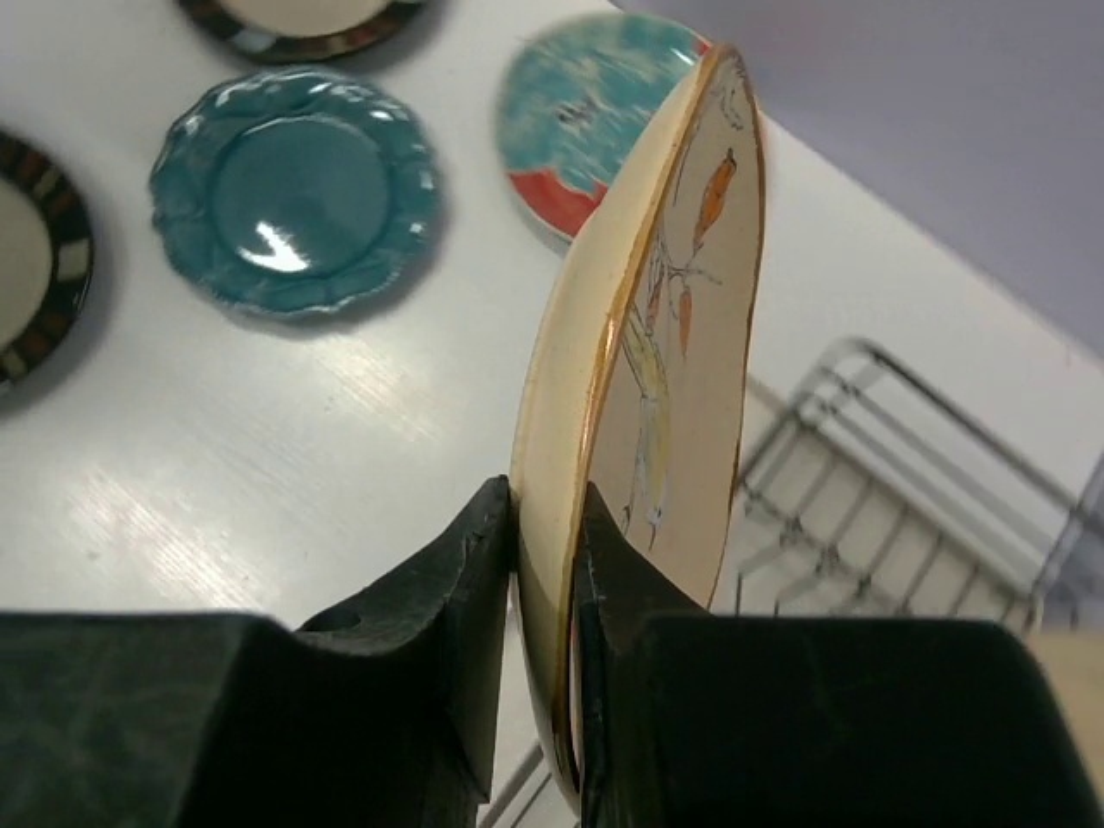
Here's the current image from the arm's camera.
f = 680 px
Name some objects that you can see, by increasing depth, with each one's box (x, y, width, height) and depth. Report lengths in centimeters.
metal dish rack: [714, 342, 390, 288]; 47.4 cm
teal scalloped plate: [150, 67, 290, 250]; 50.7 cm
teal and red plate: [495, 12, 214, 228]; 54.2 cm

